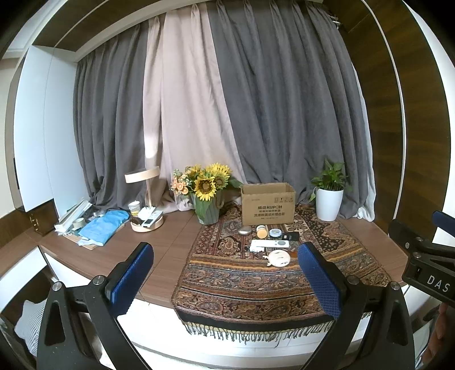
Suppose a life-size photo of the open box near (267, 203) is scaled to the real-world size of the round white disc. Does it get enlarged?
no

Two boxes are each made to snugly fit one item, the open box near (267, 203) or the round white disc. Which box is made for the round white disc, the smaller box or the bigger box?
the smaller box

